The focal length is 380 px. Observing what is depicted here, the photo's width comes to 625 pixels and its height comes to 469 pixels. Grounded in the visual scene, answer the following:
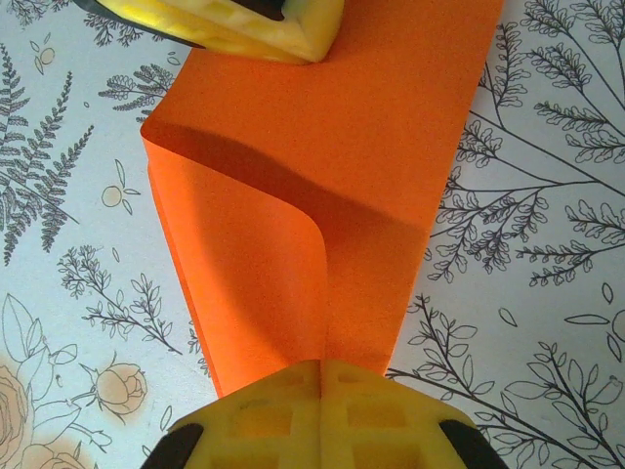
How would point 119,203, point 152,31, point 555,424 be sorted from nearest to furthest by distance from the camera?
point 555,424 < point 152,31 < point 119,203

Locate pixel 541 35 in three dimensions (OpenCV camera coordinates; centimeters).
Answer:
(6.5, -5.7, 10.7)

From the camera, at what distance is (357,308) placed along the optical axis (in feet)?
0.345

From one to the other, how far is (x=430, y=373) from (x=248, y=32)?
0.328 ft

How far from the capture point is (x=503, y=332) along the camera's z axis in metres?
0.098

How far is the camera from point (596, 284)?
9.4 centimetres

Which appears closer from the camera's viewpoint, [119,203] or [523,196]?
[523,196]

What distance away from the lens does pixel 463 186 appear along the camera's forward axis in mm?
106

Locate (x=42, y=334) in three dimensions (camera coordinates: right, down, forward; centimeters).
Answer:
(-9.7, 3.6, 13.3)

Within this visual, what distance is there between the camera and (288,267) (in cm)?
11.1

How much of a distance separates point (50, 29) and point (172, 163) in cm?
9.5

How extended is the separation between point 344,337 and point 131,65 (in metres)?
0.127

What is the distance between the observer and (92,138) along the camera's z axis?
0.142m

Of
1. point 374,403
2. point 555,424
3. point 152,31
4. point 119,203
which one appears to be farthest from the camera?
point 119,203

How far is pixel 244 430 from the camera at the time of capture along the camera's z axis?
71 mm

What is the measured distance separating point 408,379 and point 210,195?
7.9 centimetres

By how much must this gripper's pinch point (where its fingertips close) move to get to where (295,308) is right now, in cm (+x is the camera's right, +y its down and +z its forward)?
(-0.7, -1.4, 1.6)

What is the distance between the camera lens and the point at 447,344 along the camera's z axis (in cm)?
10.0

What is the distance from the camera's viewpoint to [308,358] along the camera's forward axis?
0.106m

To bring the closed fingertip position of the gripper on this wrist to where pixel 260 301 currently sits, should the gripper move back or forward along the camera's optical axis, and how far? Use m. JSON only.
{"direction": "forward", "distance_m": 0.018}

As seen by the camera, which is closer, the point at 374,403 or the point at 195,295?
the point at 374,403

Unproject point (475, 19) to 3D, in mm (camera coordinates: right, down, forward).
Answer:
(47, -63, 110)

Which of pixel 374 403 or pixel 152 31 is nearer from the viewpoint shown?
pixel 374 403

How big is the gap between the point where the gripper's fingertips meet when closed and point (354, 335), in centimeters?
1.7

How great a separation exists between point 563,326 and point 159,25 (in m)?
0.133

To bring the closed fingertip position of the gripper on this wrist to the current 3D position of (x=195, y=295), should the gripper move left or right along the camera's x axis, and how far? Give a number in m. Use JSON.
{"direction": "left", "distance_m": 0.038}

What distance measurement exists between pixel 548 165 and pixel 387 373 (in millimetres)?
71
